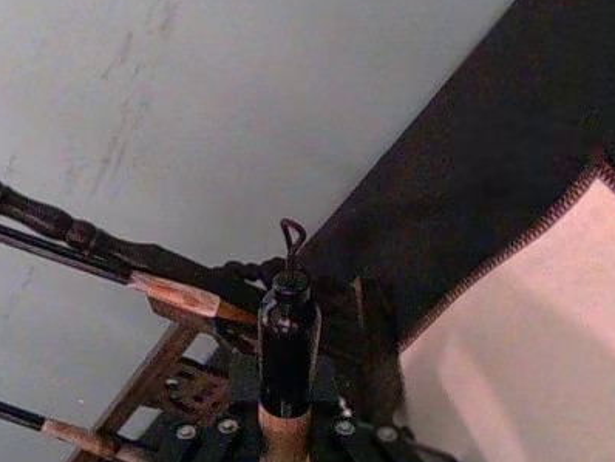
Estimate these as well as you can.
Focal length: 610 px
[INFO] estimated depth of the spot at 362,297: 320 millimeters
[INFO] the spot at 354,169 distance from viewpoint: 426 millimeters
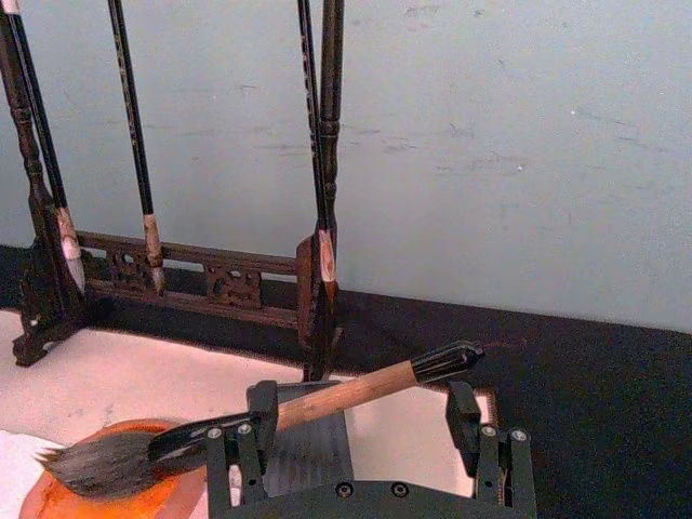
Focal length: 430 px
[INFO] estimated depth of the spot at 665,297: 427 millimeters
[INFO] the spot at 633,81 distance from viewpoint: 359 millimeters
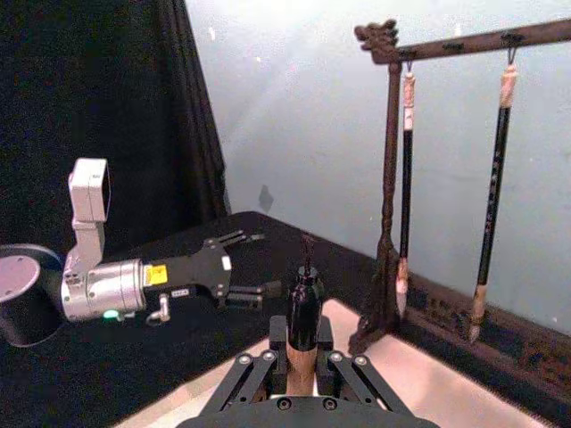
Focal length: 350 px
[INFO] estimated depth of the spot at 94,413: 389 millimeters
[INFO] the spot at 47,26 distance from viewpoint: 740 millimeters
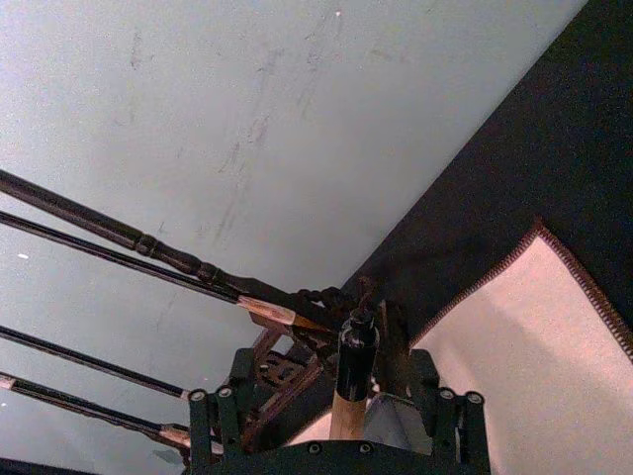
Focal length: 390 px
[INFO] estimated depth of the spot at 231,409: 132 millimeters
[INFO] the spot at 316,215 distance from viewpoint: 416 millimeters
